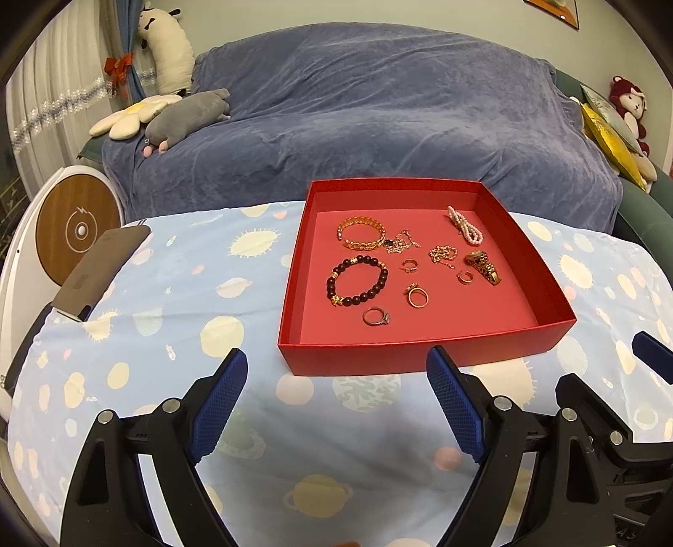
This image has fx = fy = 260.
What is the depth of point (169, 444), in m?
0.047
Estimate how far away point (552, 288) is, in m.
0.181
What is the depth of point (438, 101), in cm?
83.0
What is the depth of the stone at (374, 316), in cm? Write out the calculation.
Physical size: about 2.4 cm
Opposite edges: (362, 318), (389, 314)
Apparent size = sqrt((389 - 362)^2 + (318 - 314)^2) = 27 px
Depth = focal length * physical size / apparent size = 260 * 2.4 / 27 = 23.1 cm
